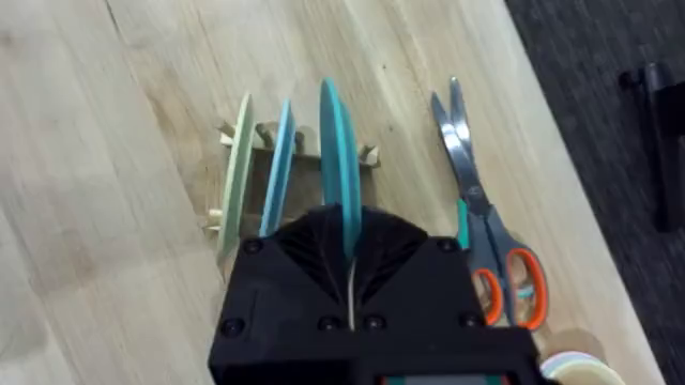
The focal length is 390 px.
Which of the surface at column 185, row 81 and the surface at column 659, row 194 is at the greater distance from the camera?
(1) the surface at column 185, row 81
(2) the surface at column 659, row 194
Answer:
(2)
The light-wood dowel dish rack seen at column 300, row 160 and the surface at column 546, row 326: distance?
(1) 18 inches
(2) 10 inches
Answer:
(2)
what is distance of the surface at column 14, row 131 to the camera
(1) 8 inches
(2) 12 inches
(3) 5 inches
(4) 19 inches
Answer:
(2)
Please tell me the depth of the light-wood dowel dish rack seen at column 300, row 160 as seen from the camera.
(1) 13 inches
(2) 24 inches
Answer:
(1)
Estimate the camera's range to the surface at column 391, row 24.
(1) 13 inches
(2) 23 inches
(3) 40 inches
(4) 8 inches
Answer:
(1)
Now find how far the surface at column 185, row 81 is from the surface at column 86, row 126.
(1) 6 inches
(2) 2 inches
(3) 1 inch
(4) 3 inches
Answer:
(4)
What's the depth to the surface at column 142, row 232?
(1) 3 inches
(2) 6 inches
(3) 1 inch
(4) 13 inches
Answer:
(4)
What's the camera's distance to the surface at column 546, row 326?
(1) 90 inches
(2) 25 inches
(3) 48 inches
(4) 13 inches
Answer:
(4)
